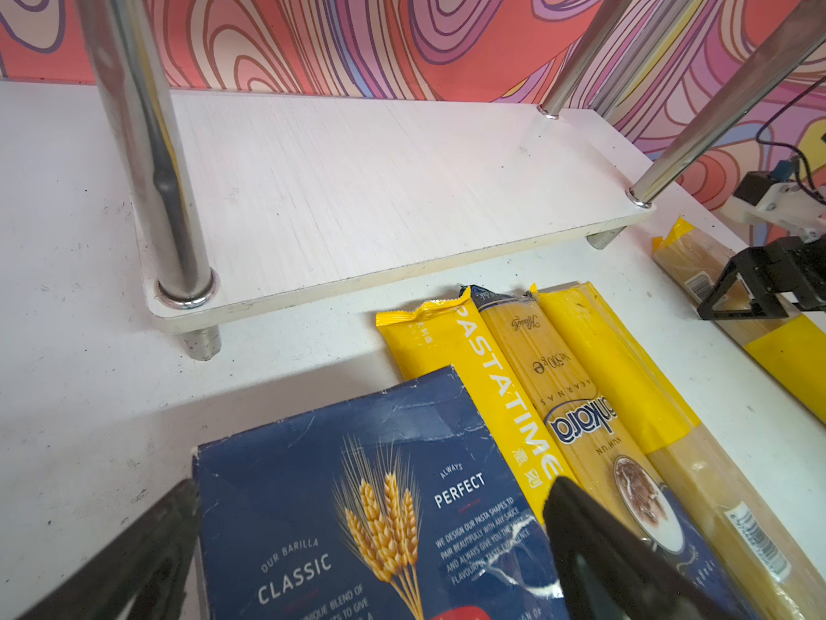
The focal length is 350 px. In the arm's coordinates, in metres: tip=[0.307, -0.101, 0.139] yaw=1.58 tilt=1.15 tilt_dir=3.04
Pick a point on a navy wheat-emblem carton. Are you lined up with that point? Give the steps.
Navy wheat-emblem carton: at (366, 511)
Where the gripper would land if it went straight down: (332, 536)
Gap right in the image ≈ 0.014 m
Gap up in the image ≈ 0.009 m
Image right, in the arm's axes = (cos(yaw), sin(yaw)) = (cos(1.58), sin(1.58)) = (-0.009, 1.000)
Image up, in the arm's axes = (-sin(yaw), cos(yaw)) = (-1.000, -0.009)
Move = gap right × image right + gap up × image up = 0.014 × (-0.009, 1.000) + 0.009 × (-1.000, -0.009) = (-0.009, 0.014) m
Target = tip + move = (0.307, -0.101) + (-0.009, 0.014) = (0.298, -0.087) m
Distance to move = √((-0.009)² + 0.014²) = 0.017 m
Lined up (within 0.02 m)? 0.017 < 0.02, so yes
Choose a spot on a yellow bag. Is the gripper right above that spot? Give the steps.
Yellow bag: at (435, 337)
Where the gripper would land if it went straight down: (332, 536)
Gap right in the image ≈ 0.075 m
Gap up in the image ≈ 0.123 m
Image right, in the arm's axes = (cos(yaw), sin(yaw)) = (cos(1.58), sin(1.58)) = (-0.009, 1.000)
Image up, in the arm's axes = (-sin(yaw), cos(yaw)) = (-1.000, -0.009)
Move = gap right × image right + gap up × image up = 0.075 × (-0.009, 1.000) + 0.123 × (-1.000, -0.009) = (-0.124, 0.074) m
Target = tip + move = (0.307, -0.101) + (-0.124, 0.074) = (0.183, -0.027) m
Distance to move = √((-0.124)² + 0.074²) = 0.144 m
Lined up (within 0.02 m)? 0.144 ≥ 0.02, so no
